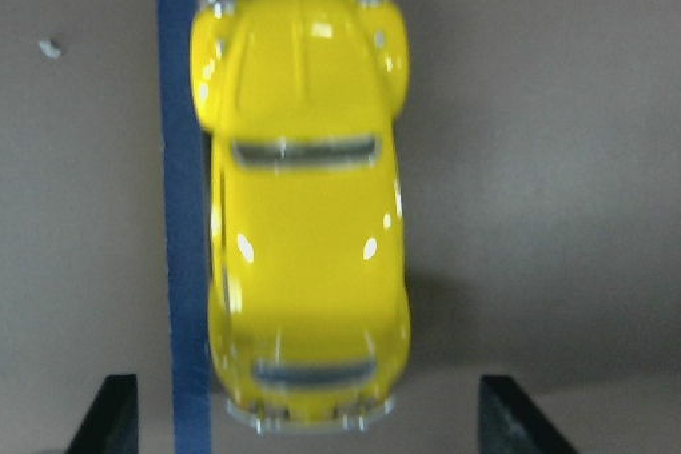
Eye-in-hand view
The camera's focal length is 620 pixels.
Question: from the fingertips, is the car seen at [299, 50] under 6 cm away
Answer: No.

